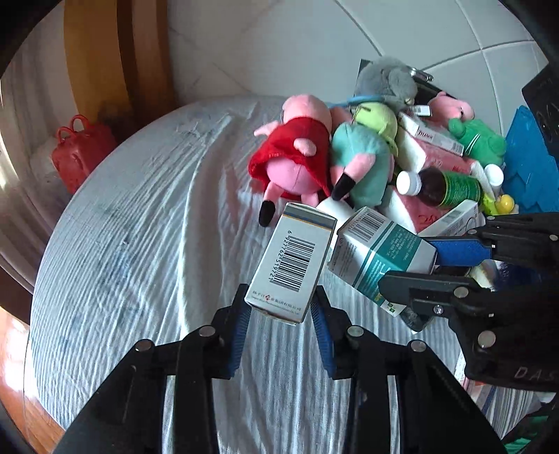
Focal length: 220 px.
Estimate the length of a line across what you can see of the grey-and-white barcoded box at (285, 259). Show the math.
Physical size ≈ 3.1 cm
Edge pixels: (264, 251), (320, 273)
Size in the image = √((320 − 264)² + (273 − 251)²) = 60 px
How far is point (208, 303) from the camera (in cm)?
19.5
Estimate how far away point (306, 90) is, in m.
0.619
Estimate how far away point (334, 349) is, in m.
0.071
